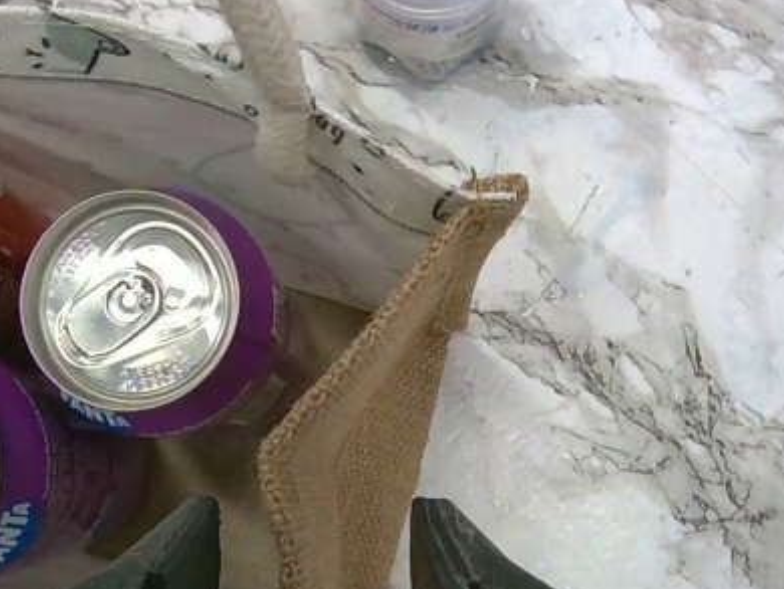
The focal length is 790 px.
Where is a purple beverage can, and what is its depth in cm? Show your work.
Position in the image: (157, 324)
Edges: (23, 316), (286, 310)
Apparent size = sqrt((286 - 23)**2 + (316 - 310)**2) = 263 px
Actual size ~ 6.5 cm
Depth = focal length * actual size / apparent size = 790 * 6.5 / 263 = 19.5 cm
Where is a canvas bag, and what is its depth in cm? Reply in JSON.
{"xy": [77, 103], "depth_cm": 19.2}
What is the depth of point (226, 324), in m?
0.190
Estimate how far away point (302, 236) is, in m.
0.236
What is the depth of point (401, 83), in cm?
30.7
